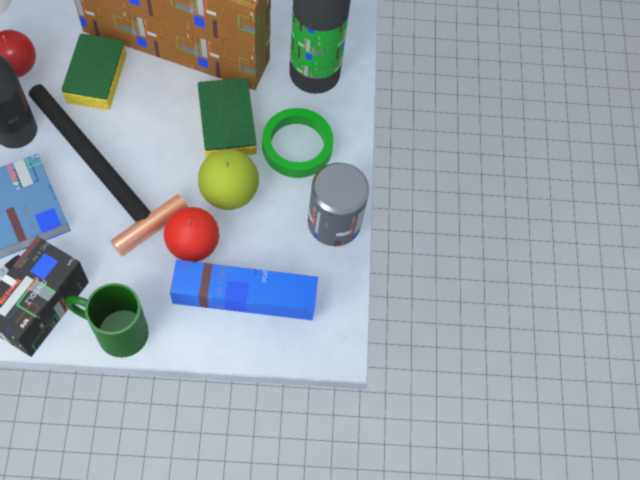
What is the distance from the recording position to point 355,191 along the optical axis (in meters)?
1.19

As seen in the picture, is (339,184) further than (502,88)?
No

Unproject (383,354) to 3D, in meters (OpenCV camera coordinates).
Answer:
(0.142, 0.256, 2.093)

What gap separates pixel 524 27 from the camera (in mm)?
2486

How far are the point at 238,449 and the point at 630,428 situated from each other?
0.86 meters

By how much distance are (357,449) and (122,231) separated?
0.94 meters

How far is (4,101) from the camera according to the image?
1.21 meters

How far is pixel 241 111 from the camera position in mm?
1319

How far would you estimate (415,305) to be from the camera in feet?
7.04

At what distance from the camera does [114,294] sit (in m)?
1.16

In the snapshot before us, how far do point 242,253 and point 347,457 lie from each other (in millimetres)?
871

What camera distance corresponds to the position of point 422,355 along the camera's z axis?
2.10 m

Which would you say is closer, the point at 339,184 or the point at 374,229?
the point at 339,184

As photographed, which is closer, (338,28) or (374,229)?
(338,28)

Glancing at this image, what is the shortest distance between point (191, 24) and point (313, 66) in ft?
0.58

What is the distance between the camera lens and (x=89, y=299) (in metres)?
1.12

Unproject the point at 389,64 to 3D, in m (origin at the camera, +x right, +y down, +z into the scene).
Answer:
(0.179, -0.452, 2.411)
